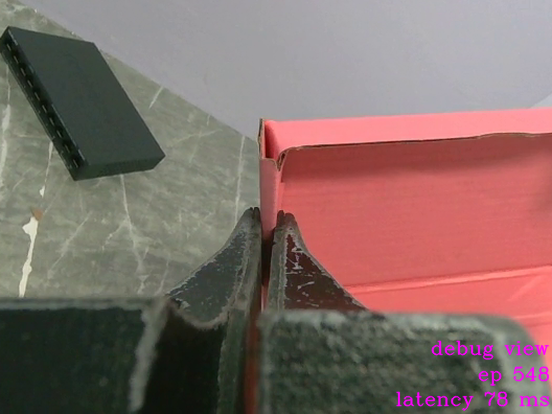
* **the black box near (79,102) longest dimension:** 162 millimeters
